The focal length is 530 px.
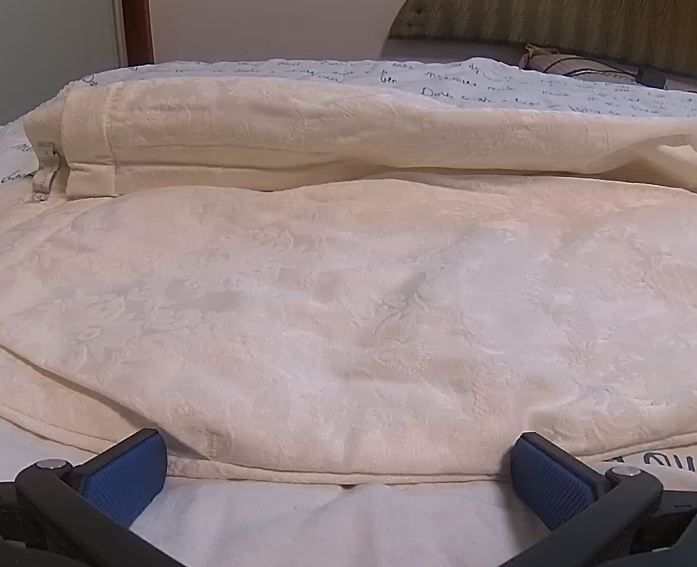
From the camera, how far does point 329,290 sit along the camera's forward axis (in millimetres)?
204

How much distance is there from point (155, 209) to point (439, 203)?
14.8 cm

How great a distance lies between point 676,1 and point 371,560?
178.7 centimetres

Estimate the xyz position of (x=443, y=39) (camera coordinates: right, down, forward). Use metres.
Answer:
(0.275, -0.714, 1.443)

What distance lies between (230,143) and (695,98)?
2.668ft

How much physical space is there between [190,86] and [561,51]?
1441 millimetres

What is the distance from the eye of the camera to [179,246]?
239 millimetres

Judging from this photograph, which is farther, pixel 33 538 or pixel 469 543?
pixel 469 543

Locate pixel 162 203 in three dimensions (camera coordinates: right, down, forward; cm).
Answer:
(-9.9, -4.3, 27.3)

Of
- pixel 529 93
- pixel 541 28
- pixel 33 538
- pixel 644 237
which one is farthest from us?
pixel 541 28

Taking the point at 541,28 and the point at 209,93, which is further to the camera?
the point at 541,28

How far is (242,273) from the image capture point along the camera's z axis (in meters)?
0.216

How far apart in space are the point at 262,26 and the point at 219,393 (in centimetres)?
156.8

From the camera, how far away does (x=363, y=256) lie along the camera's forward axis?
8.97 inches

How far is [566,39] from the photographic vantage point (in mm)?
1377

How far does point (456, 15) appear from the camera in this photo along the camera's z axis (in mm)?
1380

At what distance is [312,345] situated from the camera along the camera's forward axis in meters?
0.178

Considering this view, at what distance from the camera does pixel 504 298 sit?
0.198 meters

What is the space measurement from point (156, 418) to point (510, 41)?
5.071ft

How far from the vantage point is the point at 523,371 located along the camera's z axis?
0.165 meters

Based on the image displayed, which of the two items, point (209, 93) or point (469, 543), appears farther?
point (209, 93)

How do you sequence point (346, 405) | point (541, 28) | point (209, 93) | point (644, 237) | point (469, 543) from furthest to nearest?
point (541, 28) > point (209, 93) > point (644, 237) > point (346, 405) > point (469, 543)

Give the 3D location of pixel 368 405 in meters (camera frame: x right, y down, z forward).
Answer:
(0.006, 0.035, 0.155)
